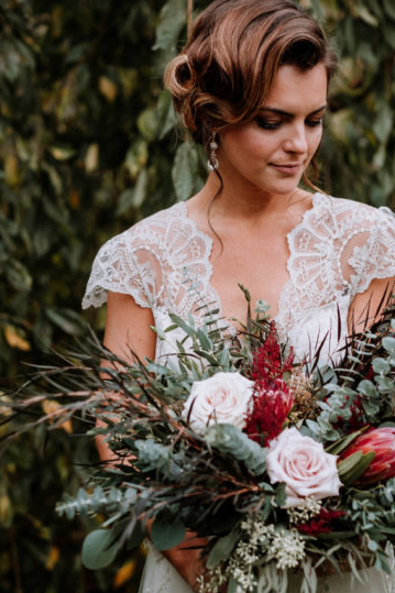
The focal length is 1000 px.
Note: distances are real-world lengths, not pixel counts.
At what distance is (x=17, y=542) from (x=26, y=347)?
90cm

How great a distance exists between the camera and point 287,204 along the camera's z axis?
70.8 inches

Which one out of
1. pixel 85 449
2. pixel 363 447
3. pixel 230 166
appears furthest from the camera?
pixel 85 449

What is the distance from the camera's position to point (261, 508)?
1245mm

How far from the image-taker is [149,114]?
2.27 meters

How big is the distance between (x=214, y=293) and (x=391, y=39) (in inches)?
39.6

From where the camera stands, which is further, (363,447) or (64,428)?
(64,428)

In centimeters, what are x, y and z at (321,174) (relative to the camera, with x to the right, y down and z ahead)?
(32, -31, 253)

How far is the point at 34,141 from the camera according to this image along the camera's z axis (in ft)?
8.50

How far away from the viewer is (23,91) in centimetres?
251

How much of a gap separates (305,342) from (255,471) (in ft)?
1.23

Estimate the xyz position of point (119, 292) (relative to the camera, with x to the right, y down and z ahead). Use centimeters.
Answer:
(-14, -1, 177)

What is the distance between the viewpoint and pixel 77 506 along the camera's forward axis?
1.26 meters

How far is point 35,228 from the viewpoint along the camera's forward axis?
8.51 ft

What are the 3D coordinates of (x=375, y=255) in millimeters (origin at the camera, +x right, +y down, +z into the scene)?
(302, -69, 1675)

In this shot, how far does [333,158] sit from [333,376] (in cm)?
132

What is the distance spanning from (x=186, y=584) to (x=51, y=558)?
1.31m

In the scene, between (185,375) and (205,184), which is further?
(205,184)

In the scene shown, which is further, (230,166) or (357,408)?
(230,166)

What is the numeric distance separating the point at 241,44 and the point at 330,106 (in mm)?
1205

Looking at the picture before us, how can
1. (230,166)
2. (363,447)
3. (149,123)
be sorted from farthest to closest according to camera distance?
(149,123) > (230,166) > (363,447)

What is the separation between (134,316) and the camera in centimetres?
177

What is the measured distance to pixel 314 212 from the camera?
1753 mm
